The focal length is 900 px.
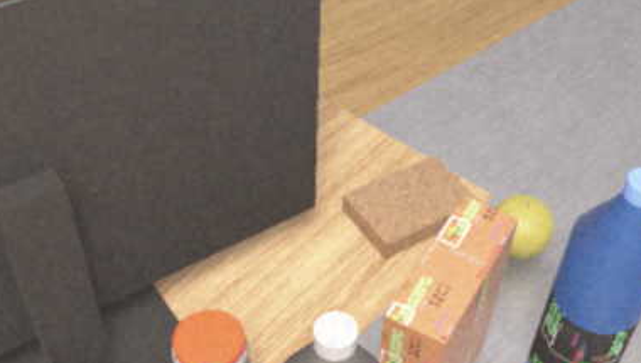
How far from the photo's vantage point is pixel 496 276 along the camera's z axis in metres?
0.83

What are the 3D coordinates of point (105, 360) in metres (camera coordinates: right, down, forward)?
(-0.213, 0.178, 0.909)

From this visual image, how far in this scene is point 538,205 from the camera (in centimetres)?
102.6

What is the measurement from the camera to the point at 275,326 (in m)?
0.98

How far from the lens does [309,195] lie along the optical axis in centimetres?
97.7

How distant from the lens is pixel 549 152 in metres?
1.19

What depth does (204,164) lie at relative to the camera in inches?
33.59

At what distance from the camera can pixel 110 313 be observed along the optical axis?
0.98 metres

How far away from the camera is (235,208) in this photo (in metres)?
0.92

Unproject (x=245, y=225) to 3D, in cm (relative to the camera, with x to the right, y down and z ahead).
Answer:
(-7.8, 4.6, 94.6)

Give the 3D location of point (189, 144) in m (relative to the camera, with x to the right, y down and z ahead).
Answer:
(-0.117, -0.033, 0.825)

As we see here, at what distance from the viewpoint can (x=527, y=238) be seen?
1011 millimetres
